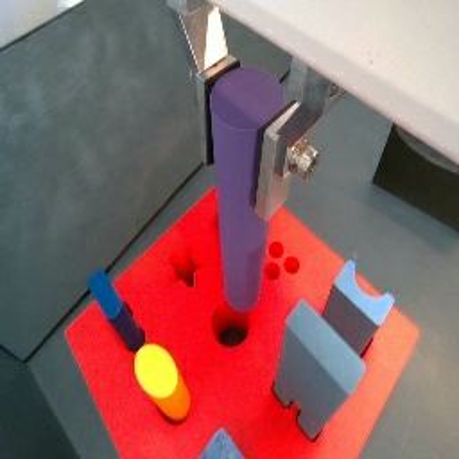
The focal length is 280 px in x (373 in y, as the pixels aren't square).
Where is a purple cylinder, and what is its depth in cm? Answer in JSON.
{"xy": [242, 101], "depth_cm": 12.7}
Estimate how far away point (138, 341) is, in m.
0.248
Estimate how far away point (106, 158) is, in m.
0.350
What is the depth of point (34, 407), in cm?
26.3
